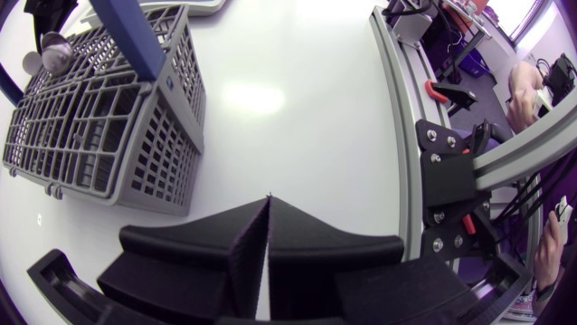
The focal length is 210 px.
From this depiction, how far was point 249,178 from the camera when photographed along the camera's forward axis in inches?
7.76

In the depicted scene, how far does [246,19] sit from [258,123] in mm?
202

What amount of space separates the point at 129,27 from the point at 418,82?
310 millimetres

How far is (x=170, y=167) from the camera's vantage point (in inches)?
5.30

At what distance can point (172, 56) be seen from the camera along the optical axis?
0.345 feet

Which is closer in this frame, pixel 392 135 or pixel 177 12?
pixel 177 12

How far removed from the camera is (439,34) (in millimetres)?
1044

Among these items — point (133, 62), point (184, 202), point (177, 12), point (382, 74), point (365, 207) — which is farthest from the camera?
point (382, 74)

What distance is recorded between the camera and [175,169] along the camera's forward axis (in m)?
0.144

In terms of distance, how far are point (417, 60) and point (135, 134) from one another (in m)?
0.358

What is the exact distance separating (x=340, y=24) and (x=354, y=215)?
31.8 cm

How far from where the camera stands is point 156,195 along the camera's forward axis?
0.116 meters

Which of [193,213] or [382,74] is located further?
[382,74]

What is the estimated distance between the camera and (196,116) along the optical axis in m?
0.177

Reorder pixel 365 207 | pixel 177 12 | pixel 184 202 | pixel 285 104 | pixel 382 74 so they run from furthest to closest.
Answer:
pixel 382 74 > pixel 285 104 > pixel 365 207 > pixel 184 202 > pixel 177 12

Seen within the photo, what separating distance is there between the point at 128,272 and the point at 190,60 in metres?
0.173

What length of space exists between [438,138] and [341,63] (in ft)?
0.552

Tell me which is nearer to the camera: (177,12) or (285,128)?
(177,12)

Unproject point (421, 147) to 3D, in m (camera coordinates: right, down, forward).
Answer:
(0.145, -0.014, 0.188)

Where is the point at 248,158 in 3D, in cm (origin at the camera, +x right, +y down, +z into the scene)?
(-4.0, -0.3, 20.3)

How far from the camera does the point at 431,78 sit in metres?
0.237

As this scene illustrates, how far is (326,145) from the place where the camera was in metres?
0.220

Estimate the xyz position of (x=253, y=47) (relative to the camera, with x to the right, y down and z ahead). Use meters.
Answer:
(-0.048, -0.160, 0.252)
